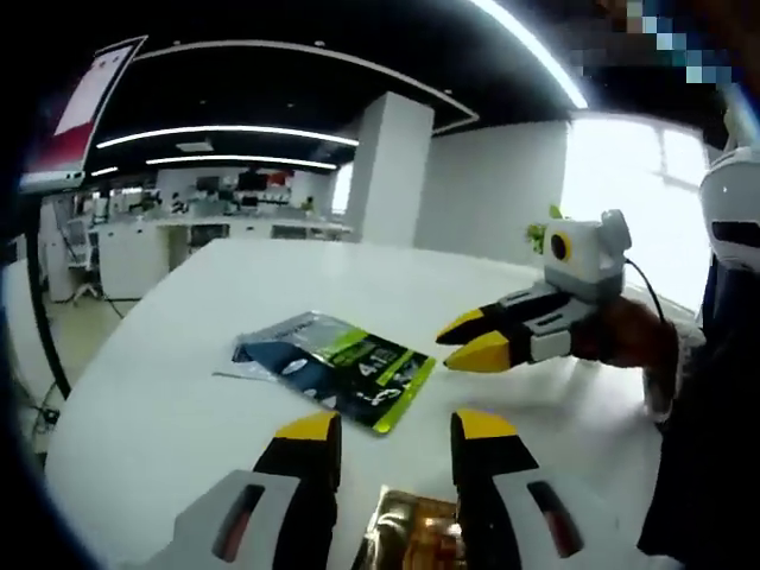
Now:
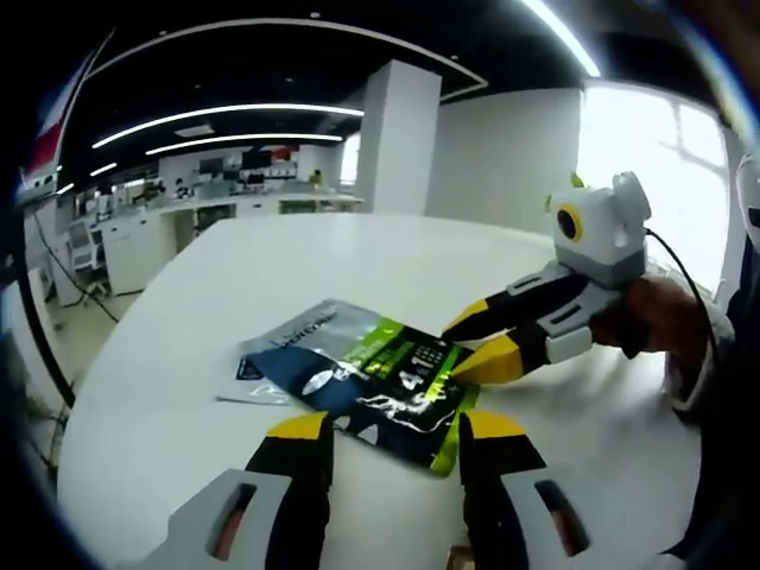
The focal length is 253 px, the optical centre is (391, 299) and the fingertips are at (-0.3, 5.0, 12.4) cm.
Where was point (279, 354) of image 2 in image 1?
[267, 345]
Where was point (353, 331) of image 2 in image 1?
[328, 335]
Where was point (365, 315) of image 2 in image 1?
[339, 324]
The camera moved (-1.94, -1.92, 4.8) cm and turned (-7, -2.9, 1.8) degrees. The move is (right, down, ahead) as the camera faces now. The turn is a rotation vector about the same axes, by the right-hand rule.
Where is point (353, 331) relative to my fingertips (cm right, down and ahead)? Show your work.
Same point in image 1: (328, 335)
Lens distortion: small
With the camera's turn undone = (328, 335) rotated by (7, 2.9, -1.8) degrees = (343, 305)
Parallax in y = 305 − 331 = -26 px
Pixels from centre = 305 − 299 = 6 px
Depth = (focal length × move down − pixels from centre × move ahead) ÷ parallax = (253 × (-1.92) − 6 × 4.8) ÷ (-26) = (-485.76 − 28.8) ÷ (-26) = -514.56 ÷ (-26) = 19.8 cm
Right of the camera ≈ -3.1 cm
Down from the camera ≈ 2.6 cm
Offset = (right, down, depth) − fingertips = (-3.1, 2.6, 19.8) − (-0.3, 5.0, 12.4) = (-2.8, -2.4, 7.4) cm
Would the fingertips close on that exact spot? no
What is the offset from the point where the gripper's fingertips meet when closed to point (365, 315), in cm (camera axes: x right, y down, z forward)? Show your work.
Same point in image 1: (339, 324)
Lens distortion: small
With the camera's turn undone = (339, 324) rotated by (7, 2.9, -1.8) degrees = (353, 294)
Parallax in y = 294 − 315 = -21 px
Pixels from centre = 294 − 299 = -5 px
Depth = (focal length × move down − pixels from centre × move ahead) ÷ parallax = (253 × (-1.92) − (-5) × 4.8) ÷ (-21) = (-485.76 − (-24)) ÷ (-21) = -461.76 ÷ (-21) = 22.0 cm
Right of the camera = (x − centre x) × depth ÷ focal length = (365 − 391) × 22.0 ÷ 253 = -2.3 cm
Down from the camera = (y − centre y) × depth ÷ focal length = (315 − 299) × 22.0 ÷ 253 = 1.4 cm
Offset = (right, down, depth) − fingertips = (-2.3, 1.4, 22.0) − (-0.3, 5.0, 12.4) = (-2.0, -3.6, 9.6) cm
Would the fingertips close on that exact spot? no
